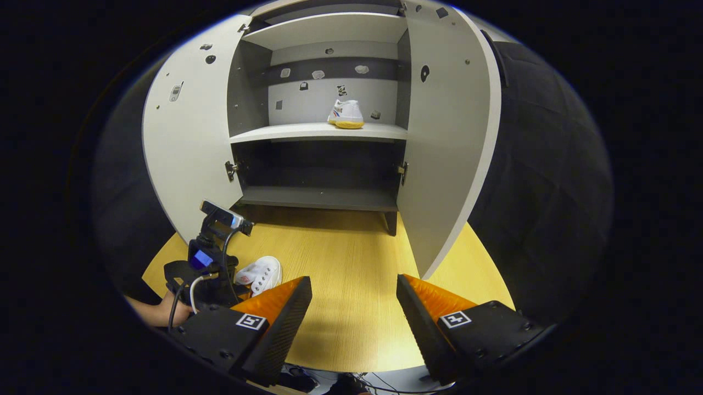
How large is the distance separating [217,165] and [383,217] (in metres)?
0.548

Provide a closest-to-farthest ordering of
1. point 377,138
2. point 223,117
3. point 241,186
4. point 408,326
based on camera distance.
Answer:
point 408,326 < point 223,117 < point 241,186 < point 377,138

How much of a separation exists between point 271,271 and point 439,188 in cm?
38.0

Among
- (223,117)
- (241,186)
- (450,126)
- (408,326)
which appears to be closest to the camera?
(450,126)

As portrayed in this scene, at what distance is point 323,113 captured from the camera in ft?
1.900

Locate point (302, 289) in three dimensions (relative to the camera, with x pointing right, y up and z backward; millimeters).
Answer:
(-39, -79, -118)

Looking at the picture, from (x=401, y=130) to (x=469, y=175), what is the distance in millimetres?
302

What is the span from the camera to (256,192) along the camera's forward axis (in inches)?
19.30

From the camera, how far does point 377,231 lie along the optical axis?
1.777ft

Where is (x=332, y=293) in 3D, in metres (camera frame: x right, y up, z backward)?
(-0.044, -0.236, -0.345)

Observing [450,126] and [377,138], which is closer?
[450,126]

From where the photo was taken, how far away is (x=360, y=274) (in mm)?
398

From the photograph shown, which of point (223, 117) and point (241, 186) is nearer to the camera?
point (223, 117)

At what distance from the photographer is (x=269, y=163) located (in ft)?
2.149

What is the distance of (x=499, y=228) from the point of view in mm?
649

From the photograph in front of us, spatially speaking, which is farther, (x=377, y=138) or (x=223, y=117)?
(x=377, y=138)

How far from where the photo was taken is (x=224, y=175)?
0.367 m

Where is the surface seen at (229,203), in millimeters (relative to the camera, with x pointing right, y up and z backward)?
(-338, -5, -396)

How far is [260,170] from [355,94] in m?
0.478

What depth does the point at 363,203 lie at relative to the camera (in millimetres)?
451

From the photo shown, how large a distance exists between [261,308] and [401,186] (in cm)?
39.4

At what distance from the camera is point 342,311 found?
0.996 feet

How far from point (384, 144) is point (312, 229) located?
0.449 m
